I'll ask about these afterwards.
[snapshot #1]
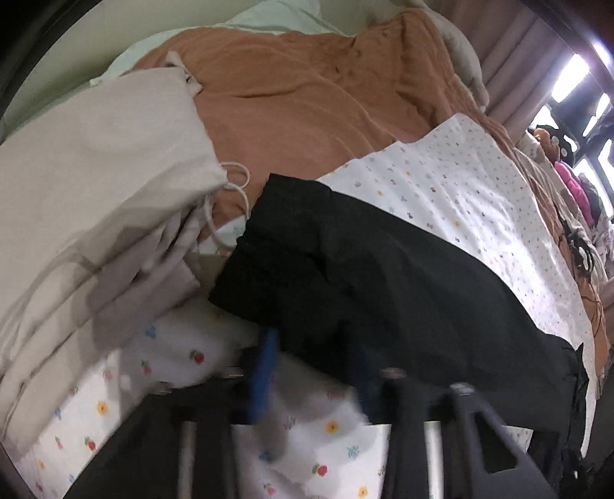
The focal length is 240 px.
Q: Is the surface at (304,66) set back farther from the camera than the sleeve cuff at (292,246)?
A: Yes.
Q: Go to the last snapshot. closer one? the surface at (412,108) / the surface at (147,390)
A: surface at (147,390)
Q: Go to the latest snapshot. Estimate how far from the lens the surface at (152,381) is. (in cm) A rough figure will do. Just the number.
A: 8
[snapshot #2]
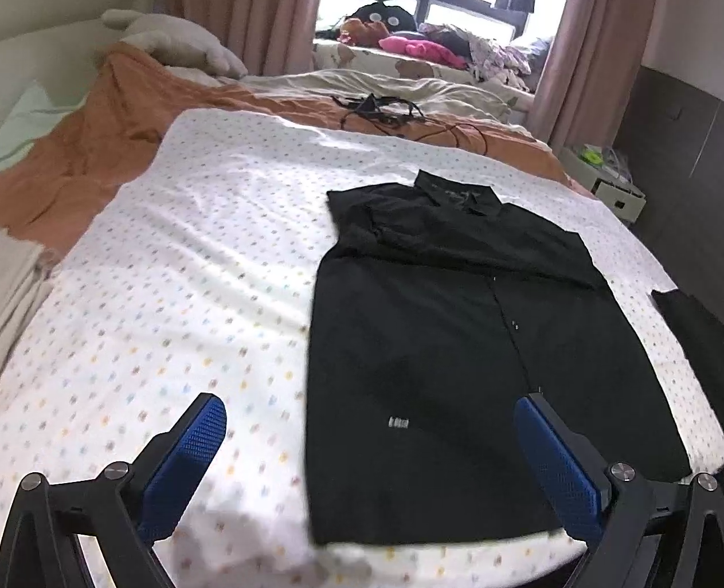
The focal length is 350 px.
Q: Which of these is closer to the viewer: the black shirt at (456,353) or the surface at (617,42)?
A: black shirt at (456,353)
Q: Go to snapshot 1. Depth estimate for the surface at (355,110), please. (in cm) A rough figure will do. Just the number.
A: 24
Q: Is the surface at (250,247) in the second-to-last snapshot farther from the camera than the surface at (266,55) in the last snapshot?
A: No.
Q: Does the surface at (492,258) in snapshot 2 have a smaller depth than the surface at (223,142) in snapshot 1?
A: No.
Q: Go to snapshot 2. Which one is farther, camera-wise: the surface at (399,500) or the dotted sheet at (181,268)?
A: dotted sheet at (181,268)
